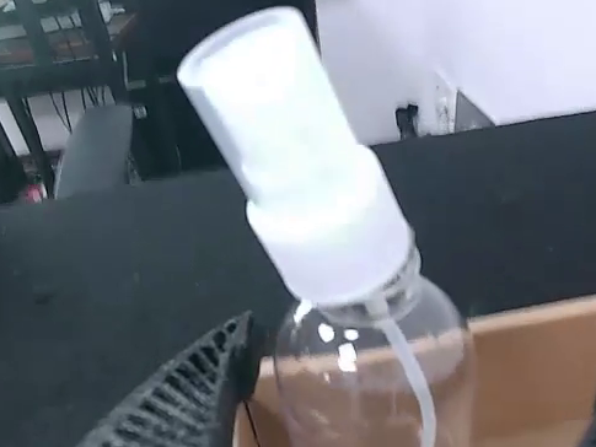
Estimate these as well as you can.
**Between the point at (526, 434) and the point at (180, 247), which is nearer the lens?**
The point at (526, 434)

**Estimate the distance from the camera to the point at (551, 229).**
25.2cm

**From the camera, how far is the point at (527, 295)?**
22.4cm

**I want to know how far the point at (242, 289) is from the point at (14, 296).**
11.3cm

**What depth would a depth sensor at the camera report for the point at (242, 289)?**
24.9cm

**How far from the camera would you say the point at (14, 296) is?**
27.2cm

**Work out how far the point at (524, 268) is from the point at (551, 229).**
3.0cm

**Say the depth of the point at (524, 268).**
23.6cm

